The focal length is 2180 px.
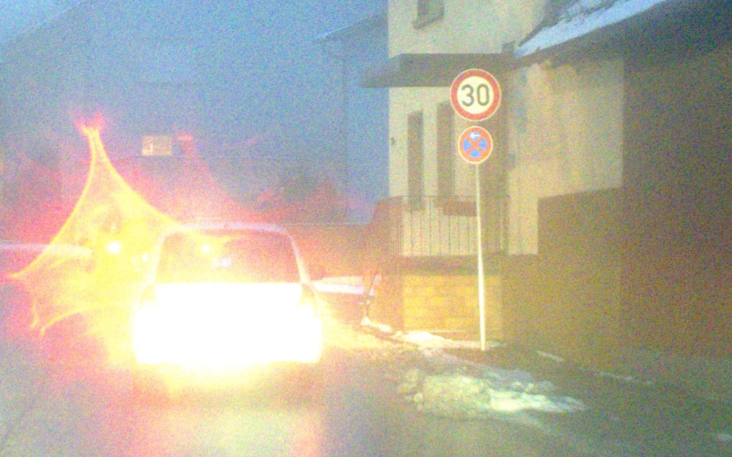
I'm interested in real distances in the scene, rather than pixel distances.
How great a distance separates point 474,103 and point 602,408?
7.91 m

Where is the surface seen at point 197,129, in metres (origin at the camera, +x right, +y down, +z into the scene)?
(-5.04, -2.94, 65.22)

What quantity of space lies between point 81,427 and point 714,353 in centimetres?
611

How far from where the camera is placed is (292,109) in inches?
2613

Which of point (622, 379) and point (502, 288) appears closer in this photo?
point (622, 379)

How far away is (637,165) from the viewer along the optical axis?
866 inches

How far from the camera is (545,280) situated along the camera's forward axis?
24.7 m

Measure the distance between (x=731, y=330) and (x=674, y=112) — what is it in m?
2.61

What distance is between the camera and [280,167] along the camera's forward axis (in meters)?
57.6

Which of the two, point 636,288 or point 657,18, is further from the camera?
point 636,288

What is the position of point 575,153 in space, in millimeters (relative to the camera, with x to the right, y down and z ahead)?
(2322, -830, 24288)

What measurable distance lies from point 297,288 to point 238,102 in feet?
160

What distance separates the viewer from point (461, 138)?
24.7 meters

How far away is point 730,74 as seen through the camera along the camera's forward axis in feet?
62.1

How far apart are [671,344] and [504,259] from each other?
179 inches

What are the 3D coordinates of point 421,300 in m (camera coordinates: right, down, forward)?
(0.66, 0.85, 25.80)

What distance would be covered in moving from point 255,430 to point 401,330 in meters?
9.55

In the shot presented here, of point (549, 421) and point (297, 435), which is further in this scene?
point (297, 435)

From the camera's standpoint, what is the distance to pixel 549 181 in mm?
24710

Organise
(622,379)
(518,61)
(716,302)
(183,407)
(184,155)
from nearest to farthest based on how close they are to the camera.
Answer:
(183,407)
(716,302)
(622,379)
(518,61)
(184,155)

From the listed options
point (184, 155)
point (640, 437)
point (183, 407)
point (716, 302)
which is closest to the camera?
point (640, 437)

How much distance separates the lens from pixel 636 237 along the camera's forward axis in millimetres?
21853

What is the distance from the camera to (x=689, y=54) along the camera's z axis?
1992cm
